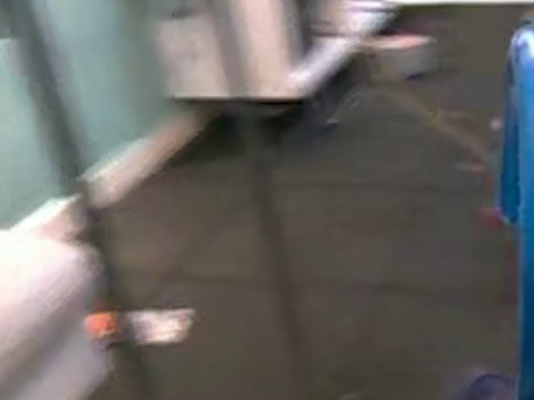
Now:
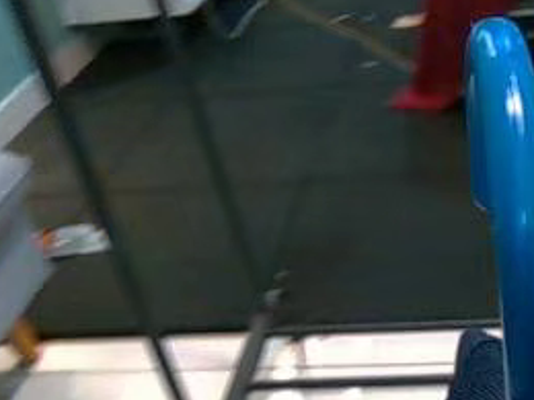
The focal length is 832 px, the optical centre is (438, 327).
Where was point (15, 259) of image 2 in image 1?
[68, 360]
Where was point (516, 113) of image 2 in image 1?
moved
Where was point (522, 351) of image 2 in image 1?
on the gripper
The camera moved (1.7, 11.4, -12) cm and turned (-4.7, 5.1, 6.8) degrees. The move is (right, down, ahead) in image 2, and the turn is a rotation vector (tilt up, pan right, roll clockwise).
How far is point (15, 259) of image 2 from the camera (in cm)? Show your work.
Match in image 1: (68, 360)
Lens distortion: small
With the camera's turn undone = (68, 360) rotated by (4.7, -5.1, -6.8) degrees = (-21, 342)
Parallax in y = 342 − 259 = 83 px
Pixels from centre = 342 − 327 = 15 px
Depth = (focal length × move down − pixels from centre × move ahead) / parallax = (832 × 11.4 − 15 × (-12)) / 83 = (9484.8 − (-180)) / 83 = 9664.8 / 83 = 116.4 cm
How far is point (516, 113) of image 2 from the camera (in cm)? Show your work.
Match in image 1: it moved, so can't triangulate
Depth ≈ 8.1 cm
